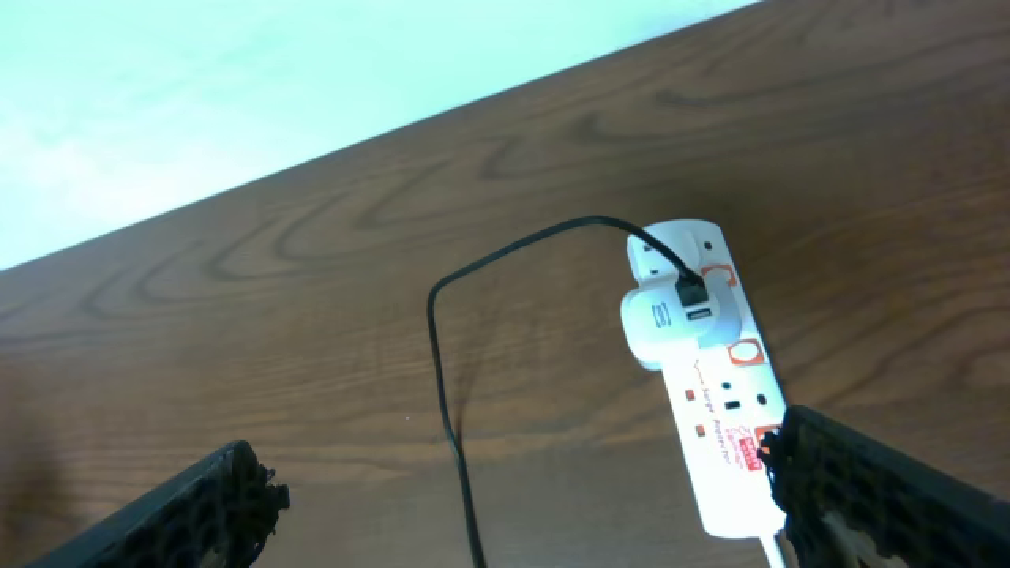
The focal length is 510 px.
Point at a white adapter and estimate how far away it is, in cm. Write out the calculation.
Pixel: (696, 341)
Edge pixels: (673, 411), (774, 374)
Apparent size = √((774 - 673)² + (411 - 374)²) = 108 px
Real size ≈ 6.6 cm
Distance = focal length · real size / apparent size = 510 · 6.6 / 108 = 31.2 cm
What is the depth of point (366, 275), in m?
0.48
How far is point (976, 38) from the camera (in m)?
0.37
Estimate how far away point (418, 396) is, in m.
0.41
